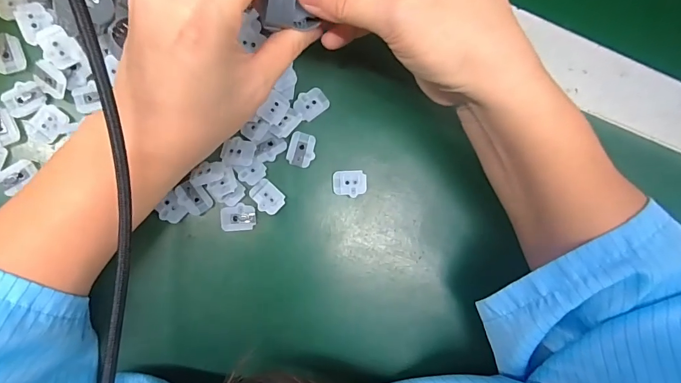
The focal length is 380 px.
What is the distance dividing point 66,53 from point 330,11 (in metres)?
0.153

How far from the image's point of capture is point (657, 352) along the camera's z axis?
18.9 centimetres

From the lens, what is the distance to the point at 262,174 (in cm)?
23.6

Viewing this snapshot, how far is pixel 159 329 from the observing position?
0.729ft

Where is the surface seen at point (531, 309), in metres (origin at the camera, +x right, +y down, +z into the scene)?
(0.105, 0.066, 0.216)

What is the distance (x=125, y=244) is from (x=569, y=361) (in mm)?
241

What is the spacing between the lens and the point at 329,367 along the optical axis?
0.264 metres

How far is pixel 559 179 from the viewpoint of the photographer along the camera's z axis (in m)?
0.197

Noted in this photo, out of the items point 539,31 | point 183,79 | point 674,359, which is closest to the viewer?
point 183,79

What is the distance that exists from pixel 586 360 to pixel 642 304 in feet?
0.131

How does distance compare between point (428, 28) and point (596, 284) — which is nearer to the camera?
point (428, 28)

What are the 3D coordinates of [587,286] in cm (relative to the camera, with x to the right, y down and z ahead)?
(12.4, 4.8, 20.0)

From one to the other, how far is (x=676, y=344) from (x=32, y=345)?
0.305 metres

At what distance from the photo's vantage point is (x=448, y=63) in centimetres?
17.4

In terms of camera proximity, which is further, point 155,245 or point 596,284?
point 155,245

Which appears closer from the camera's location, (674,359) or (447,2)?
(447,2)

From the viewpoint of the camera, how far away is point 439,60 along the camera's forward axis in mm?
174

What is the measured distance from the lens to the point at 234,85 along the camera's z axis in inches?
6.77

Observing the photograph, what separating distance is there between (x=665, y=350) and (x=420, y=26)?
190mm

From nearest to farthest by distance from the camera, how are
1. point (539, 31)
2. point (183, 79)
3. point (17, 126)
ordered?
point (183, 79) → point (17, 126) → point (539, 31)

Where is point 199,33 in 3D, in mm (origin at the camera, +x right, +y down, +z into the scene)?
(-56, -62, 147)

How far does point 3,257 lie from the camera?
16.3 cm

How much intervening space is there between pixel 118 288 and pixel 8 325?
0.050 metres
